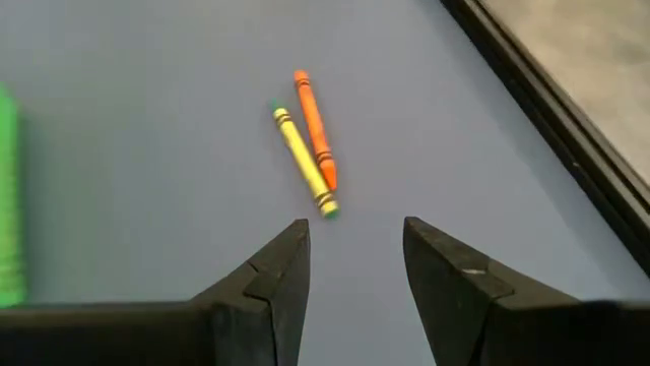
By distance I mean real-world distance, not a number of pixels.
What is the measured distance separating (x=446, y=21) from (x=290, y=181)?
210 millimetres

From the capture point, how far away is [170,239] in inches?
6.83

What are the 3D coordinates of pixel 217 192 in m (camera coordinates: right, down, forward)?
(-0.061, 0.007, 0.189)

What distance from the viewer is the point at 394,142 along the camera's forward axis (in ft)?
0.718

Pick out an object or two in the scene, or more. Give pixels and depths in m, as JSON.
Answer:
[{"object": "yellow crayon", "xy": [303, 161], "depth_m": 0.197}, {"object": "orange crayon", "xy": [314, 126], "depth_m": 0.208}]

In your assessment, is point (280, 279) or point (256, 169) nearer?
point (280, 279)

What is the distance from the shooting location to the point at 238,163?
0.200 meters

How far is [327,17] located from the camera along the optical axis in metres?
0.275

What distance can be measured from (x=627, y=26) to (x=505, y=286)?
2515mm

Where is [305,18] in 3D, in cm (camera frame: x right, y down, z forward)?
(-1.5, -13.4, 27.2)

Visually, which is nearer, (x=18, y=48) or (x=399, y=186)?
(x=399, y=186)

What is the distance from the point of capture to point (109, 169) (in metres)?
0.189

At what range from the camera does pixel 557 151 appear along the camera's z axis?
22.8 centimetres

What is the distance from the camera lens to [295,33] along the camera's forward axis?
262 mm

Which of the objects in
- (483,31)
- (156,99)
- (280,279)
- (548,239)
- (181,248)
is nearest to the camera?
(280,279)

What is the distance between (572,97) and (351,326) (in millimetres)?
1779

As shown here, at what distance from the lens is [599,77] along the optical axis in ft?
5.109

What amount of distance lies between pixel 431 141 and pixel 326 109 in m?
0.074
